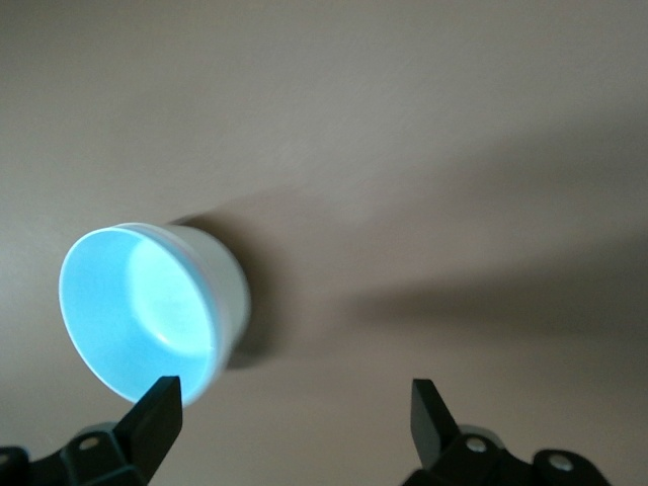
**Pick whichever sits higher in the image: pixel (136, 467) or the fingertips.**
The fingertips are higher in the image.

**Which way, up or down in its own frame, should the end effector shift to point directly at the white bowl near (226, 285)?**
It's up in the gripper's frame.

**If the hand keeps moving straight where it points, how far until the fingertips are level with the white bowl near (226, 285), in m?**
0.085 m more.

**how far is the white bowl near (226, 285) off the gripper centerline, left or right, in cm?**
Something like 5.1 cm left.

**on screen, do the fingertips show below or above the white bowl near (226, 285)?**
The fingertips appear below the white bowl near (226, 285) in the photo.

